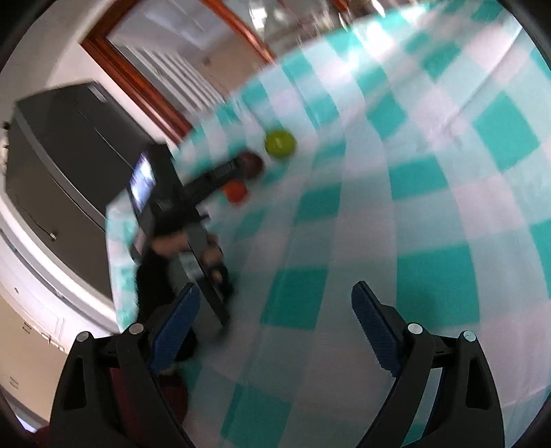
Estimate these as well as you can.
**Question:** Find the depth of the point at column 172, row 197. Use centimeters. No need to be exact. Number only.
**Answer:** 15

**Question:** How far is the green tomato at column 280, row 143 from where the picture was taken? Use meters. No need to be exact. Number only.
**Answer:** 0.35

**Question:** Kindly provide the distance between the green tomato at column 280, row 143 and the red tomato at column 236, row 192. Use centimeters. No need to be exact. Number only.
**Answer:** 12

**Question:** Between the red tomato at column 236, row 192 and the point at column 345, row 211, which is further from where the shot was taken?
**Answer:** red tomato at column 236, row 192

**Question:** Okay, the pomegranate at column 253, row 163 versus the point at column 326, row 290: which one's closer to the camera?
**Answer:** point at column 326, row 290

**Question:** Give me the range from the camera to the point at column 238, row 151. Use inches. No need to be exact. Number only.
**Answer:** 18

